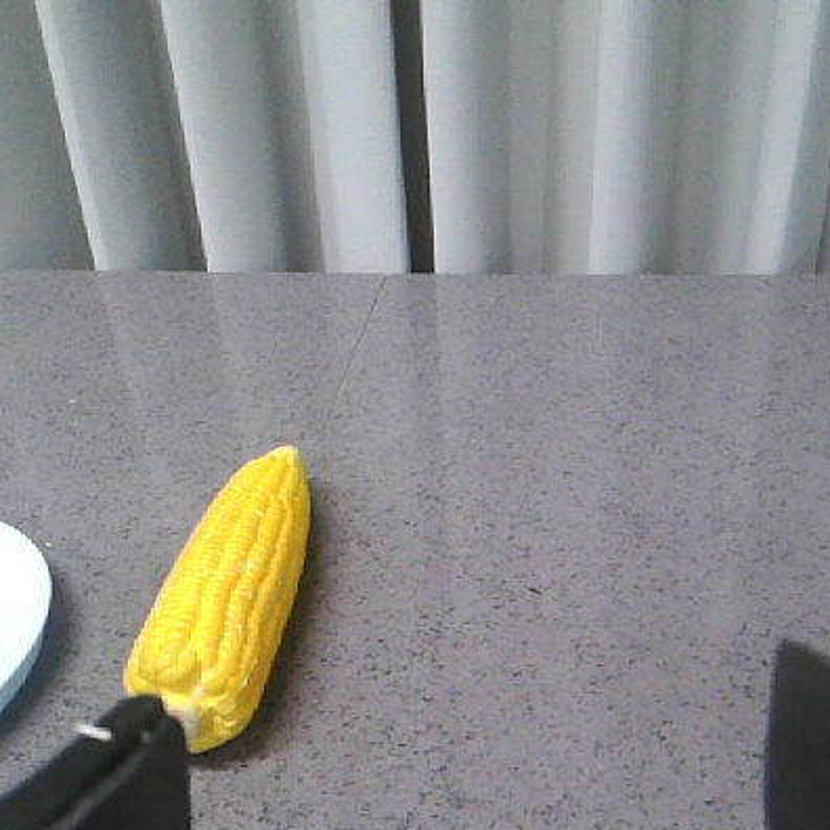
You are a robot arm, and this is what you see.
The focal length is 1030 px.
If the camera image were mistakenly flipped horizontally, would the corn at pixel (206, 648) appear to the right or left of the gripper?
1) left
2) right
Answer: 2
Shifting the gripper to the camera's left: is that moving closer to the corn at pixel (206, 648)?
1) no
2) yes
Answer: 2
